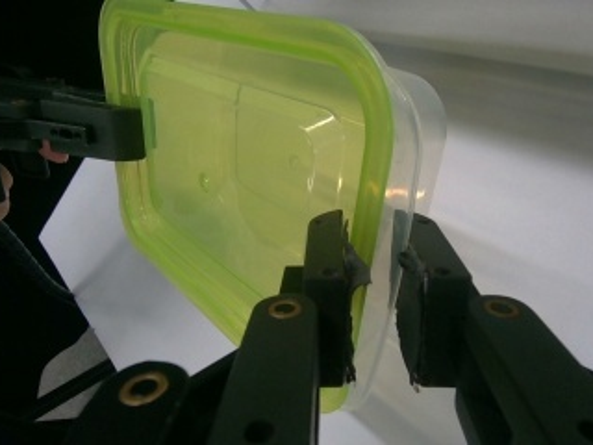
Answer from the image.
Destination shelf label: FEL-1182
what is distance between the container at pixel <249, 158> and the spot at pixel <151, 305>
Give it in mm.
213
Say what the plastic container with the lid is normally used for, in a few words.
Storing food
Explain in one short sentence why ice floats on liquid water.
Ice is less dense than liquid water.
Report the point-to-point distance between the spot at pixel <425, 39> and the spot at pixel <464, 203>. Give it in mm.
103
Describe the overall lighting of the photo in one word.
Dim
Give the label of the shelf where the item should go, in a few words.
Shelf FEL-1182
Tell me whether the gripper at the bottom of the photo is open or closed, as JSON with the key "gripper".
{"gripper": "open"}
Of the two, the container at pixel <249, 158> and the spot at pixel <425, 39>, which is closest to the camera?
container at pixel <249, 158>
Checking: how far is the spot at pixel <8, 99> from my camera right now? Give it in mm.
181
